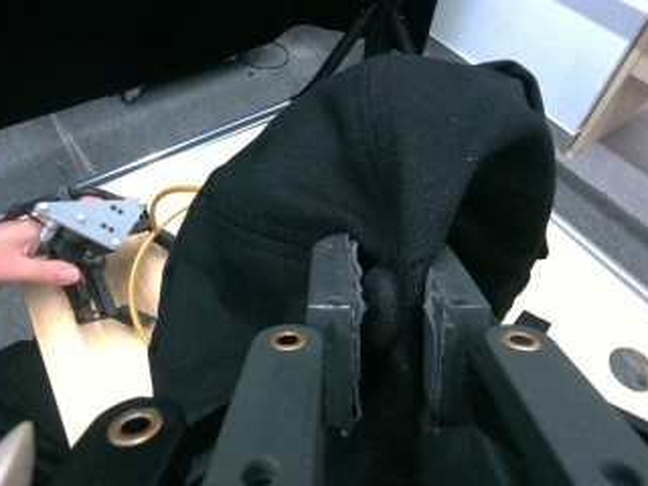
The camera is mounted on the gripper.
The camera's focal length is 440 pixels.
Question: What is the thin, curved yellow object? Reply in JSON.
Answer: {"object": "cable"}

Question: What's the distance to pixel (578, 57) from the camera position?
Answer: Around 1.356 meters

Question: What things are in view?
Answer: A black fabric item, gripper jaws, a hand, a metal and black device, a yellow cable and a light wooden table are in view.

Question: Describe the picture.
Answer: A dark gripper is positioned around part of a black fabric item above a light wooden table, with a person's hand by a mechanical device on the left.

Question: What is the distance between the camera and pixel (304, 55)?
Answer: Around 1.874 meters

